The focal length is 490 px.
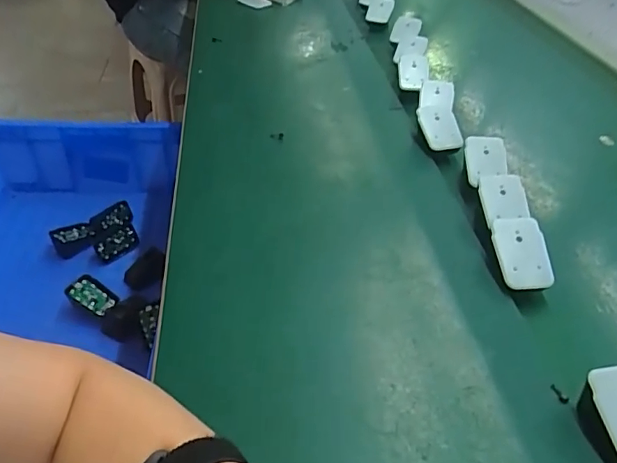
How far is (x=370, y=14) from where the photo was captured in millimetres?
873

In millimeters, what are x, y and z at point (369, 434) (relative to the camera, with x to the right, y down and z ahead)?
(41, 137, 331)

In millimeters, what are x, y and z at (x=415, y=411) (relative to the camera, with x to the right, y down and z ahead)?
(75, 126, 343)

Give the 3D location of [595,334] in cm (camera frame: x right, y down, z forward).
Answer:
(23.6, 8.5, 40.1)

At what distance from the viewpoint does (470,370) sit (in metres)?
0.362

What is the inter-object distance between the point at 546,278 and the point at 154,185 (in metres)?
0.667

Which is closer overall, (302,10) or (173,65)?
(302,10)

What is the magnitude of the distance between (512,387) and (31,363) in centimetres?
31.7

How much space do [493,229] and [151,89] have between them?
131.7 cm

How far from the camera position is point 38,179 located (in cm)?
86.2

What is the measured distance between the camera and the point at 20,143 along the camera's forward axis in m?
0.798

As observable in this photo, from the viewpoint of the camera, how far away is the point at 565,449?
32.0 cm

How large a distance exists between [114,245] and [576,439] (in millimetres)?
667

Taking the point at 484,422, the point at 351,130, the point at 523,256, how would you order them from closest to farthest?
the point at 484,422 → the point at 523,256 → the point at 351,130

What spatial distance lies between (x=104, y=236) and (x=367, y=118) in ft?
1.486

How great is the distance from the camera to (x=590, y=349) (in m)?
0.389

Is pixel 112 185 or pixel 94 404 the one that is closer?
pixel 94 404

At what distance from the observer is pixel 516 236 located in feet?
1.406

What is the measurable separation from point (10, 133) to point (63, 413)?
0.668m

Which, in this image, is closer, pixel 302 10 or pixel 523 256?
pixel 523 256

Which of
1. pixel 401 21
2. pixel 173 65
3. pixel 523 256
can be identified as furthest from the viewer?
pixel 173 65

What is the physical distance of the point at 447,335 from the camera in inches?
15.17

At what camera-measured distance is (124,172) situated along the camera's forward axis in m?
0.864
